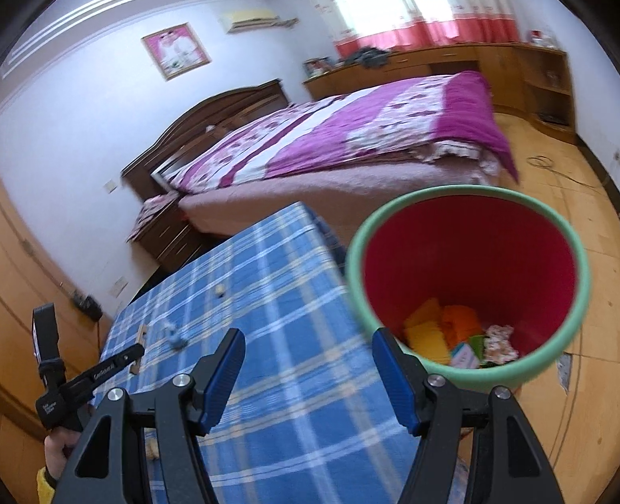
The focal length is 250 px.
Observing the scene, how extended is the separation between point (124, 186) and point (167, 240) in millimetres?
671

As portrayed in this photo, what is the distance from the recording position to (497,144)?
16.43 inches

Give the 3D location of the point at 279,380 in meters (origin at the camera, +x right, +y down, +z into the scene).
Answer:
(-0.029, 0.122, 0.210)

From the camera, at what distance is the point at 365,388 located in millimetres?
174

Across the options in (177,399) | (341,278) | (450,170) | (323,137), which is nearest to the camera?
(177,399)

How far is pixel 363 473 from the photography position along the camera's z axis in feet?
0.390

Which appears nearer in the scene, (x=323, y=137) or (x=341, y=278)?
(x=341, y=278)

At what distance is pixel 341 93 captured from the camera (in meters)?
2.735

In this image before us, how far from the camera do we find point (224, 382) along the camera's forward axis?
84 millimetres

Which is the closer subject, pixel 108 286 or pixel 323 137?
pixel 323 137

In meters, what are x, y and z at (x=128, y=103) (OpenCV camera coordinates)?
(-1.574, -1.343, 1.411)

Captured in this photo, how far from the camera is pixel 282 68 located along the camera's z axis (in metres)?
2.599

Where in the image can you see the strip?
(142, 331)

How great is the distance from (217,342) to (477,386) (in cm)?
28.7

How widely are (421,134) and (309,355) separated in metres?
0.599

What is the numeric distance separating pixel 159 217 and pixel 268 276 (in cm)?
161.8

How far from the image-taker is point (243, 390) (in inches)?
8.49

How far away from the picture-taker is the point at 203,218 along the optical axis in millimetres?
1518
